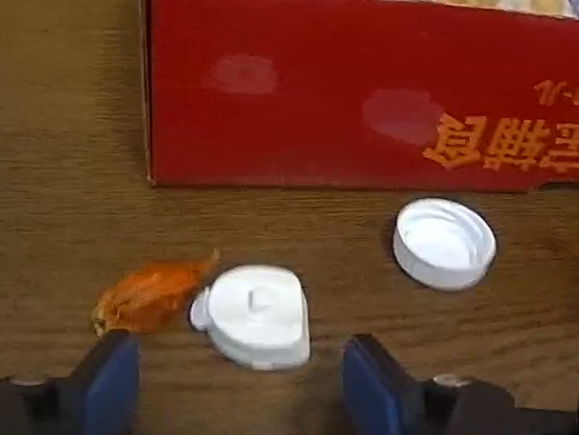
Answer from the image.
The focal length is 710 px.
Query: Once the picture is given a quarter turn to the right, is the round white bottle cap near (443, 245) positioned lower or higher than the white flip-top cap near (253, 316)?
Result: lower
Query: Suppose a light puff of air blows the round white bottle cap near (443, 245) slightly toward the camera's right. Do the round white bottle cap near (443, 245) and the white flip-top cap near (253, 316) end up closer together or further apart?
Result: further apart
